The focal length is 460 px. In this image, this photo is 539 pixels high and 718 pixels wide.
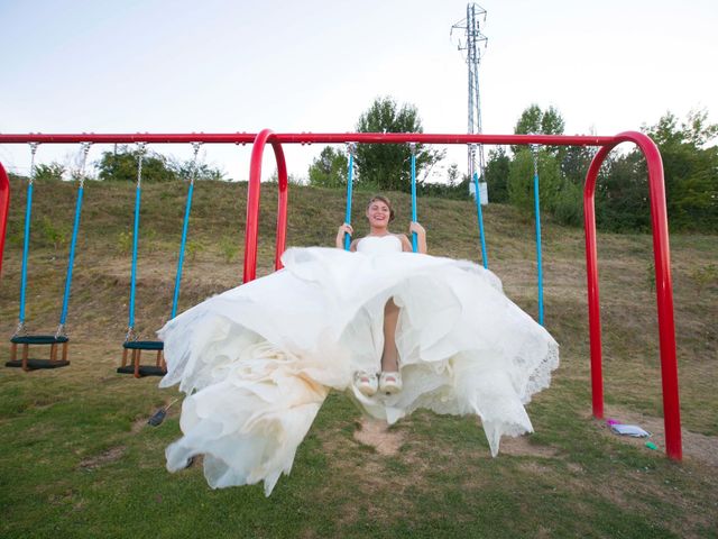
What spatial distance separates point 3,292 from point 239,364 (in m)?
9.25

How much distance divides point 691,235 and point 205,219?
14794mm

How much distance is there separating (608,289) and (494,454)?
830 cm

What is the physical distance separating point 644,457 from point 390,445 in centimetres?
160

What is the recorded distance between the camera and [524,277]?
886 centimetres

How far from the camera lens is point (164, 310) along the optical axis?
24.0ft

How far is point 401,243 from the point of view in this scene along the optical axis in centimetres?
275

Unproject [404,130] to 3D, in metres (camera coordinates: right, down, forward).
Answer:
(1.81, -5.52, 18.22)

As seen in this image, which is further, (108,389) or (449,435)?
(108,389)

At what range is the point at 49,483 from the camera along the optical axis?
7.76 ft

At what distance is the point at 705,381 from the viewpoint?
5098mm

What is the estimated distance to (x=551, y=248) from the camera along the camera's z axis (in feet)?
37.5

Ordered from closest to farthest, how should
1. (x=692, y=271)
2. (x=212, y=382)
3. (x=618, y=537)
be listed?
(x=212, y=382), (x=618, y=537), (x=692, y=271)

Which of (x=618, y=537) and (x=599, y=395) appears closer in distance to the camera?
(x=618, y=537)

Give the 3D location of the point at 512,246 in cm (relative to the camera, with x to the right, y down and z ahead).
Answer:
(387, -58, 1156)

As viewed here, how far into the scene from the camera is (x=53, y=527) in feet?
6.52

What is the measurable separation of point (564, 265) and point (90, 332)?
9.22m

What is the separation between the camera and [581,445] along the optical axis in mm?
3078

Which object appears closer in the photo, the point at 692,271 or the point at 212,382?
the point at 212,382

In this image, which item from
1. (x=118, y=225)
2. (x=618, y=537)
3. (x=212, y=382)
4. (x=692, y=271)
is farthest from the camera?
(x=118, y=225)

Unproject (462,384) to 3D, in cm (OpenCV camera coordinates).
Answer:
(36, 40, 160)

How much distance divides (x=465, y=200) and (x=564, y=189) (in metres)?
3.45

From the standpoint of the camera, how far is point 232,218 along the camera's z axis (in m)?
12.0
